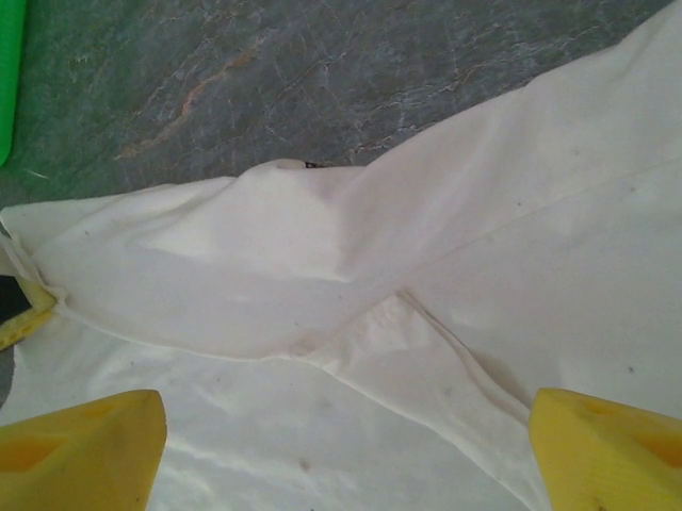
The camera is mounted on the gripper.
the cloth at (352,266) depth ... 9 inches.
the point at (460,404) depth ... 8 inches.
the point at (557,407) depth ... 3 inches.
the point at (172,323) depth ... 12 inches.
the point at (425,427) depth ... 8 inches.
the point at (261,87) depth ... 11 inches.
